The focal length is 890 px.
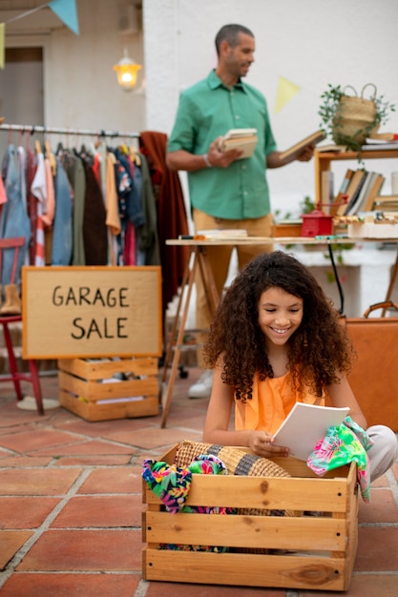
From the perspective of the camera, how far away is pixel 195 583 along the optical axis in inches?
84.5

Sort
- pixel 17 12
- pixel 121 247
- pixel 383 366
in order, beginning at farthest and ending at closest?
pixel 17 12 → pixel 121 247 → pixel 383 366

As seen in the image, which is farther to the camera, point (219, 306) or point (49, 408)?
point (49, 408)

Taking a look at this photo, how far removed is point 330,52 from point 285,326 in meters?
4.11

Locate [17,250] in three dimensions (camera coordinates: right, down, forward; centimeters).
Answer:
(-103, -27, 504)

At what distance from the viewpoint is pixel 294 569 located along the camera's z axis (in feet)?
6.90

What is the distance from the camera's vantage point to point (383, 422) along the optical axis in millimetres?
3609

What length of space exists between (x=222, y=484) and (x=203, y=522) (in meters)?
0.10

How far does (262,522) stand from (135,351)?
7.44ft

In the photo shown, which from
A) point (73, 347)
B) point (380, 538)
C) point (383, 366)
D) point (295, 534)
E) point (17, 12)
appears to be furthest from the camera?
point (17, 12)

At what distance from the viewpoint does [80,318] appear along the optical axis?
4297 millimetres

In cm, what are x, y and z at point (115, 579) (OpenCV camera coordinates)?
(-21, 70, 220)

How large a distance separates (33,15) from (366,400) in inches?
223

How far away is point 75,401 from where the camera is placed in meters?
4.29

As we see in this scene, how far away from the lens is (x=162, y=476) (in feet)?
6.86

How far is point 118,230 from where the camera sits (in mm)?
5180

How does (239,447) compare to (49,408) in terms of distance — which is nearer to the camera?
(239,447)

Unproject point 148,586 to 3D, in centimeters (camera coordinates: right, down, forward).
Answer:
(-12, 70, 214)

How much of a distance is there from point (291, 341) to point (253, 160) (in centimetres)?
219

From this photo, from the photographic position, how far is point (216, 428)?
245 cm

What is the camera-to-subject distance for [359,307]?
6.17m

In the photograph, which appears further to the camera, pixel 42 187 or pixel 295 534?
pixel 42 187

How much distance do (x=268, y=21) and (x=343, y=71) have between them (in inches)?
24.2
